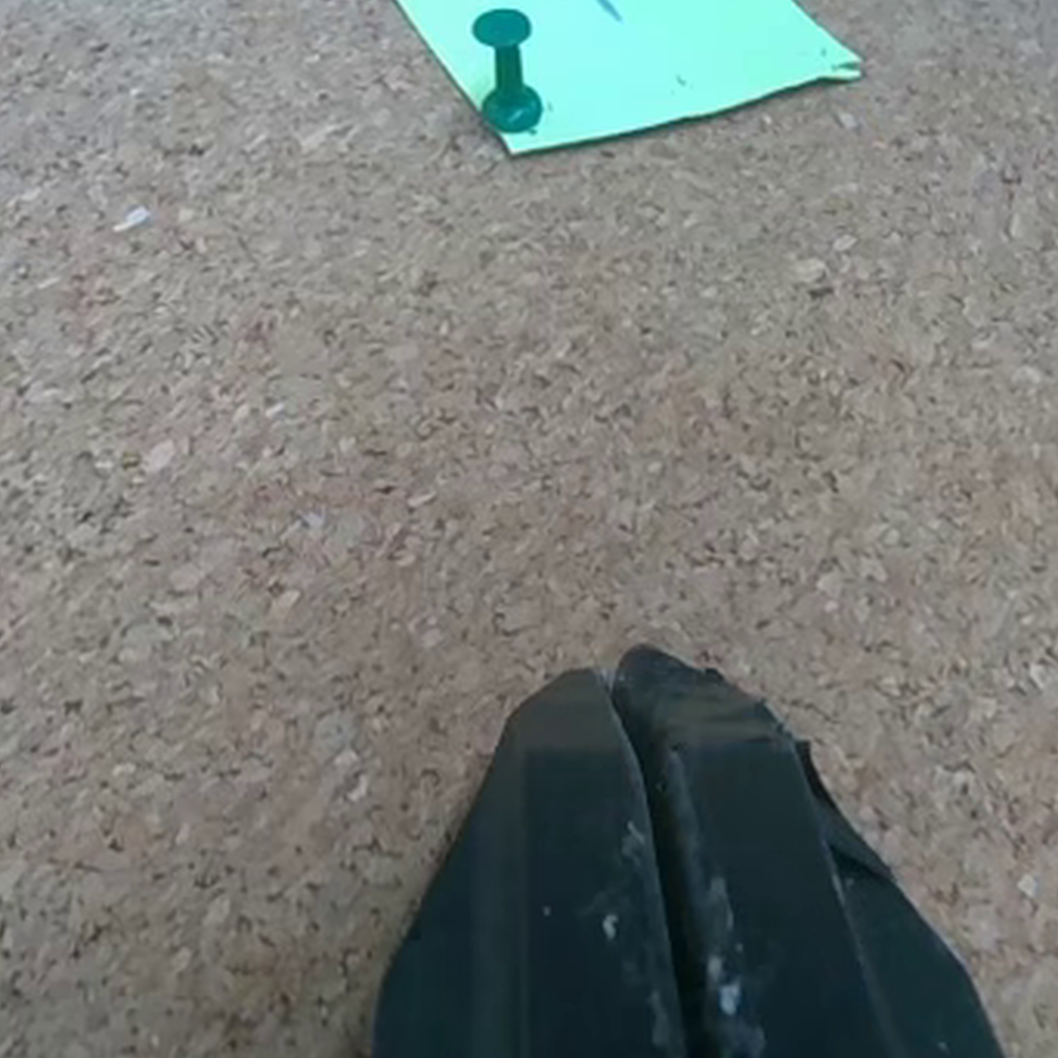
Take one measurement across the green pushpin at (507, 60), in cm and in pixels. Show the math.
True span ≈ 1.3 cm
Opposite edges: (504, 9), (513, 129)
Span in the image = √((513 − 504)² + (129 − 9)²) = 120 px
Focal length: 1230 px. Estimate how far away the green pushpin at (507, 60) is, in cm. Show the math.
Distance = focal length × true span / span in the image = 1230 × 1.3 / 120 = 13.3 cm
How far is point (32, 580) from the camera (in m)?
0.109
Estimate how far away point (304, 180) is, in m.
0.141
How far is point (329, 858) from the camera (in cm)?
9.7
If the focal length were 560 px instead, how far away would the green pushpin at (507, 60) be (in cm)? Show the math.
Distance = focal length × true span / span in the image = 560 × 1.3 / 120 = 6.1 cm
